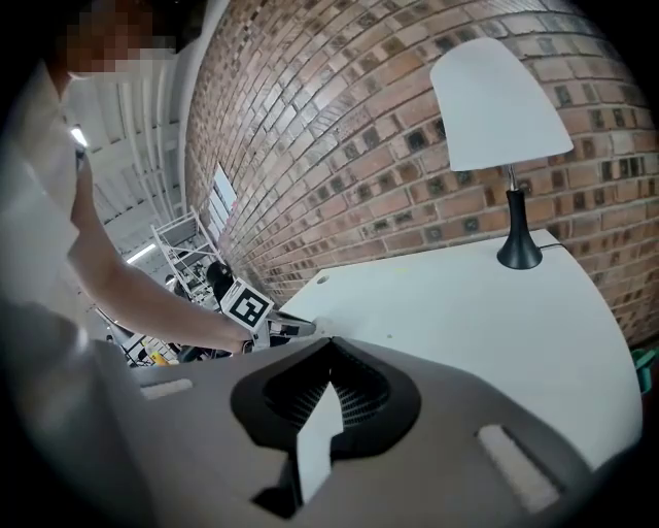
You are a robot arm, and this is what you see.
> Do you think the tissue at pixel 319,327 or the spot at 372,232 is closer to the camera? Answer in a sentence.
Comparing the tissue at pixel 319,327 with the spot at 372,232, the nearer to the camera is the tissue at pixel 319,327.
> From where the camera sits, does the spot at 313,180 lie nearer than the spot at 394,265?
no
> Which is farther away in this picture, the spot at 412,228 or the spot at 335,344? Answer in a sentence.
In this photo, of the spot at 412,228 and the spot at 335,344, the more distant one is the spot at 412,228.
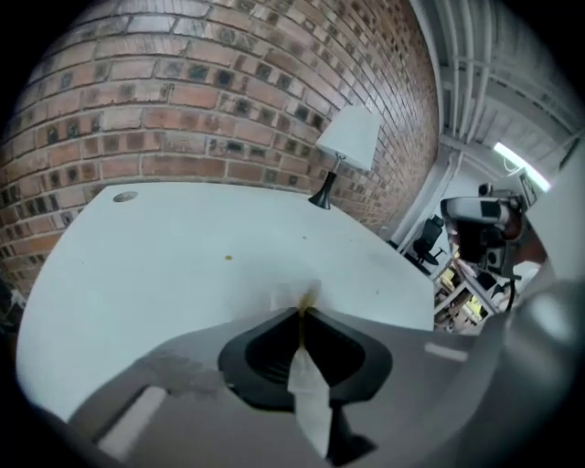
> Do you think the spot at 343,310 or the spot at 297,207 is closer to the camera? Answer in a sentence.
Comparing the spot at 343,310 with the spot at 297,207, the nearer to the camera is the spot at 343,310.
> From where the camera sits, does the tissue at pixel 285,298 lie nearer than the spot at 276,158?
yes
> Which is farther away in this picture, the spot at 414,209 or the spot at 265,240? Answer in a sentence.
In this photo, of the spot at 414,209 and the spot at 265,240, the more distant one is the spot at 414,209.
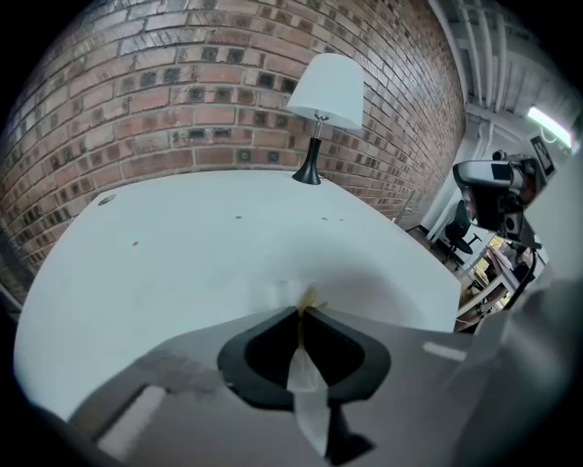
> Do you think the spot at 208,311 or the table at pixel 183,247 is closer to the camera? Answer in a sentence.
Comparing the spot at 208,311 with the table at pixel 183,247, the nearer to the camera is the spot at 208,311.
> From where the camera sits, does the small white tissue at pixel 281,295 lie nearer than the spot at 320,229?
yes
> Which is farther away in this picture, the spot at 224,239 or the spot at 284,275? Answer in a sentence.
In this photo, of the spot at 224,239 and the spot at 284,275, the more distant one is the spot at 224,239.
